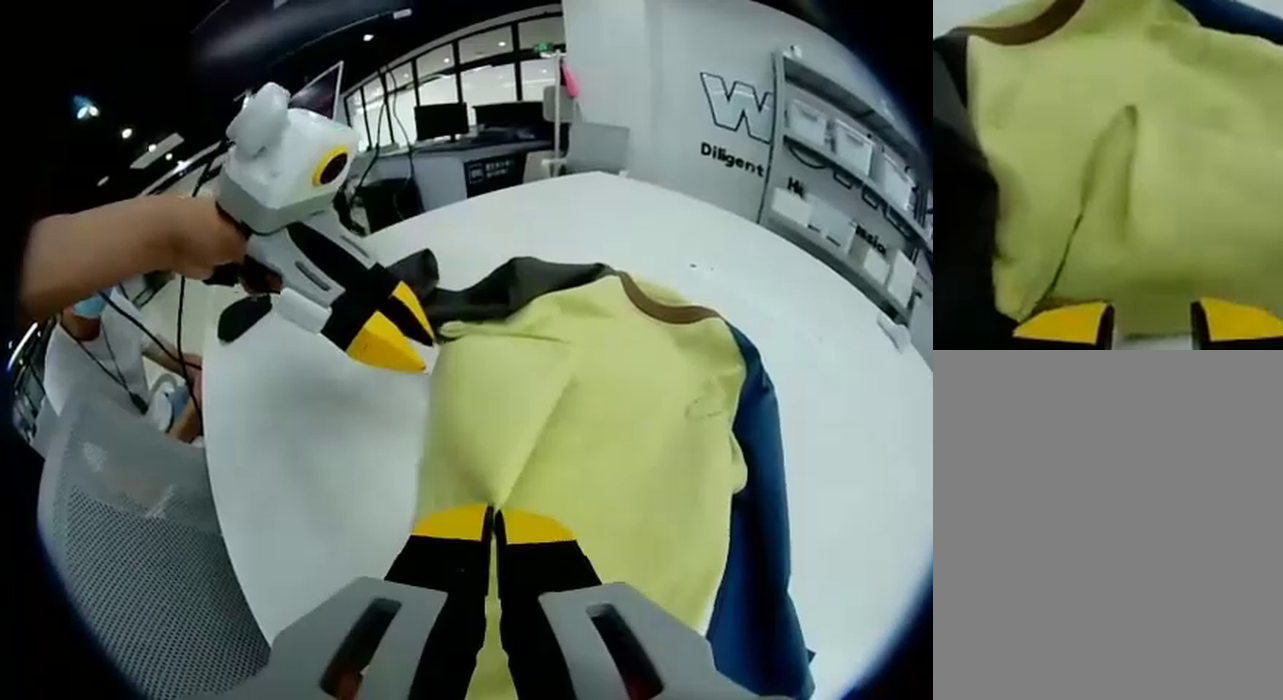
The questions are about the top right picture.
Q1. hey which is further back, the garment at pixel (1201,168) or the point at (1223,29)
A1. The point at (1223,29)

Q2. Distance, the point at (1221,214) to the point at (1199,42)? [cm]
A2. 15.2 cm

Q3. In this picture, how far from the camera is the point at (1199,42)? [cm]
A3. 25.4 cm

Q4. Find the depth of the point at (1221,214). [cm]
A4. 15.3 cm

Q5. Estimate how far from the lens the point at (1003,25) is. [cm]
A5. 25.1 cm

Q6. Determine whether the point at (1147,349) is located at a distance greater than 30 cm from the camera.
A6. Nope

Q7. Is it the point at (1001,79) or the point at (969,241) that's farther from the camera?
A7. The point at (1001,79)

